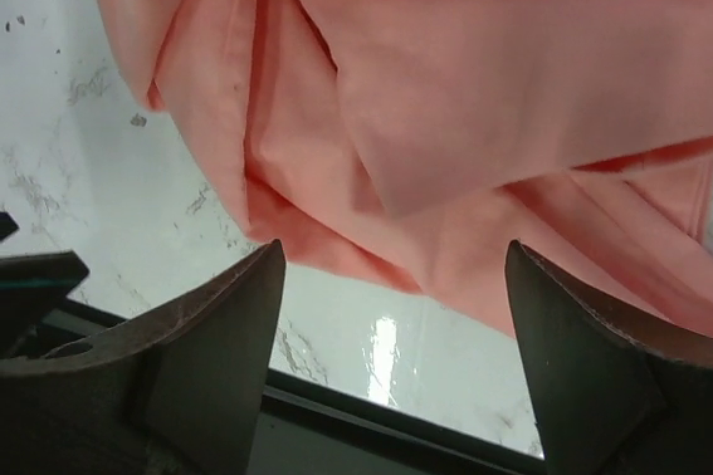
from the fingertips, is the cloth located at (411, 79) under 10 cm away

Yes

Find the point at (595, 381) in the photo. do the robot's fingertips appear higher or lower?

Higher

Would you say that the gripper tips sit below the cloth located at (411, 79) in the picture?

Yes

